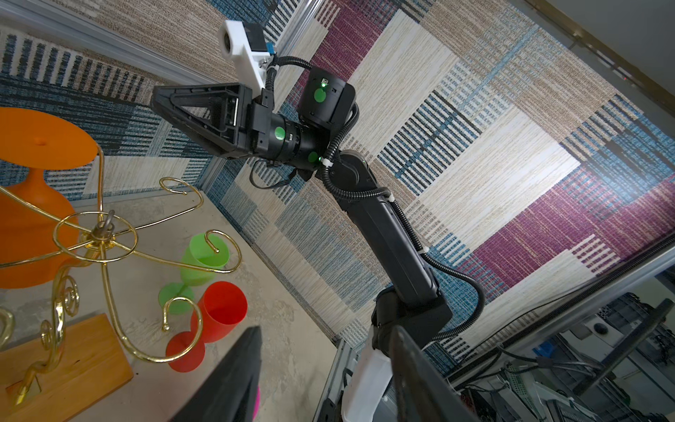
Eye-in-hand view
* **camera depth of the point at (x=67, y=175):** 52.2 cm.
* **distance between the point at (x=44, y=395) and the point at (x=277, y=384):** 39.5 cm.
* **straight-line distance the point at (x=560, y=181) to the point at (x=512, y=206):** 11.0 cm.
